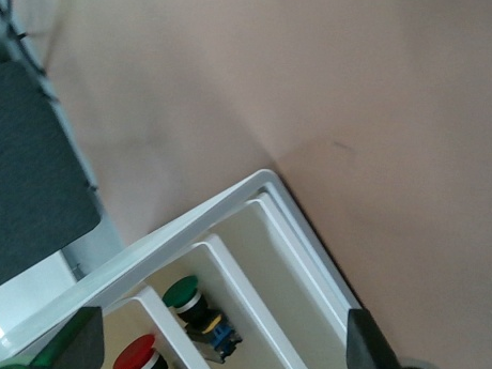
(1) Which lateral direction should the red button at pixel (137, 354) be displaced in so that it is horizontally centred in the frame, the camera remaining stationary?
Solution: Right
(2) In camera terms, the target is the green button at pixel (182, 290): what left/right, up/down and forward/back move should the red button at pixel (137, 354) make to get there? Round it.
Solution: 0.02 meters right, 0.03 meters up, 0.06 meters forward
